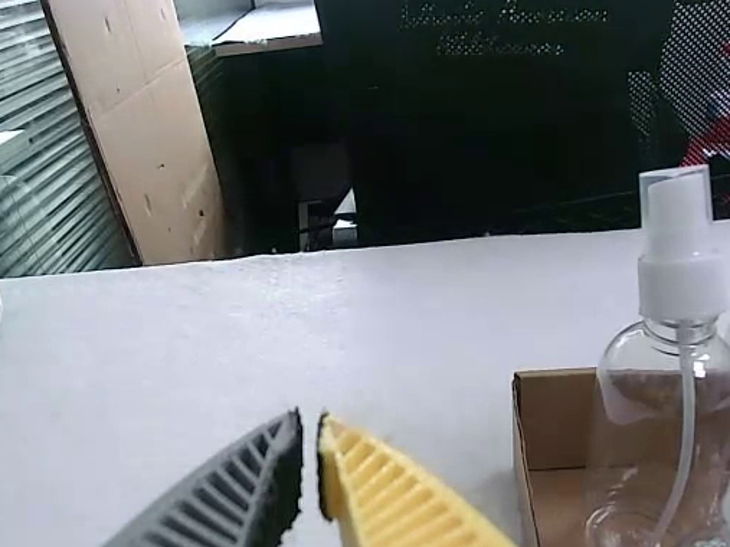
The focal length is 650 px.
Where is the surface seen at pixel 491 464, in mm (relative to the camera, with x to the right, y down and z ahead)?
(61, 92, 316)

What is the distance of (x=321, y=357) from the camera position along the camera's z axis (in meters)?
0.40

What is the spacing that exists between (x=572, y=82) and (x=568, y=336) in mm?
282

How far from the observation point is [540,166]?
0.63m

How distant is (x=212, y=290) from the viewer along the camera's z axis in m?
0.47

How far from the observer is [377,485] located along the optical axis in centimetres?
10.8

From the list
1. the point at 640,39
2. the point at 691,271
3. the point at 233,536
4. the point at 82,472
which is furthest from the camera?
the point at 640,39

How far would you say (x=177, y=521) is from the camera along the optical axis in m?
0.09

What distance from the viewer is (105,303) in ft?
1.54

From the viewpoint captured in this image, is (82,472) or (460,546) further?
(82,472)

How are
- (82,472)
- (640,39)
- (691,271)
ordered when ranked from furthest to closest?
(640,39), (82,472), (691,271)

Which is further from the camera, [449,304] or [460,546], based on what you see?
[449,304]

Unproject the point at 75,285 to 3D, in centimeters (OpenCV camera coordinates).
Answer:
(-22.0, 0.9, 49.1)

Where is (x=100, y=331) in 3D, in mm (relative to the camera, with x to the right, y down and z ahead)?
(-181, 40, 439)

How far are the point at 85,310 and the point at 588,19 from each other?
45.9 centimetres

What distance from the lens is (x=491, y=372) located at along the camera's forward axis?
377 mm

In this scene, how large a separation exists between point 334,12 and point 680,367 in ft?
1.54

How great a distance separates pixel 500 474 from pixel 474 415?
0.04m

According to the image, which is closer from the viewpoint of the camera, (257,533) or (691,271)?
(257,533)

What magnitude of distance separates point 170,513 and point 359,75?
0.55m

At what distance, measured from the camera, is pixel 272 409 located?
1.188 ft

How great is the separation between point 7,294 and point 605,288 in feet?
1.42

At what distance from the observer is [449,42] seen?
572 millimetres
